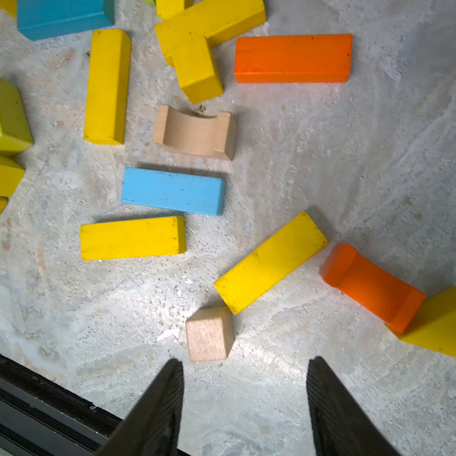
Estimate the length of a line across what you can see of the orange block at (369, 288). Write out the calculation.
Real size ≈ 2.8 cm
Edge pixels: (360, 303), (382, 269)
Apparent size = √((382 - 360)² + (303 - 269)²) = 40 px
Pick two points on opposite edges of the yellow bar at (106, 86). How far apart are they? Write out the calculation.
Real size ≈ 3.3 cm
Edge pixels: (88, 85), (127, 88)
Apparent size = √((127 - 88)² + (88 - 85)²) = 39 px
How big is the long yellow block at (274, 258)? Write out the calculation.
Real size ≈ 9.0 cm
Edge pixels: (223, 299), (316, 226)
Apparent size = √((316 - 223)² + (299 - 226)²) = 118 px
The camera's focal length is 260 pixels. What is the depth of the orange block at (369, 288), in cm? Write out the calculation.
Depth = focal length × real size / apparent size = 260 × 2.8 / 40 = 18.2 cm
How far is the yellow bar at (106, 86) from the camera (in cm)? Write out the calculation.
Depth = focal length × real size / apparent size = 260 × 3.3 / 39 = 22.0 cm
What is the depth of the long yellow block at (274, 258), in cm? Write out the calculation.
Depth = focal length × real size / apparent size = 260 × 9.0 / 118 = 19.8 cm
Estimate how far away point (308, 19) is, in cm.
21.2
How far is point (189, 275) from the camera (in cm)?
22.4
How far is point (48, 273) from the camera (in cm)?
24.2
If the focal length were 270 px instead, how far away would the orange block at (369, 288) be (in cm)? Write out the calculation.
Depth = focal length × real size / apparent size = 270 × 2.8 / 40 = 18.9 cm
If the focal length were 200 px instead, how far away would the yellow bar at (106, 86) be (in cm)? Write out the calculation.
Depth = focal length × real size / apparent size = 200 × 3.3 / 39 = 16.9 cm
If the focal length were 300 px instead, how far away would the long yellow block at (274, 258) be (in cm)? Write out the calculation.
Depth = focal length × real size / apparent size = 300 × 9.0 / 118 = 22.9 cm
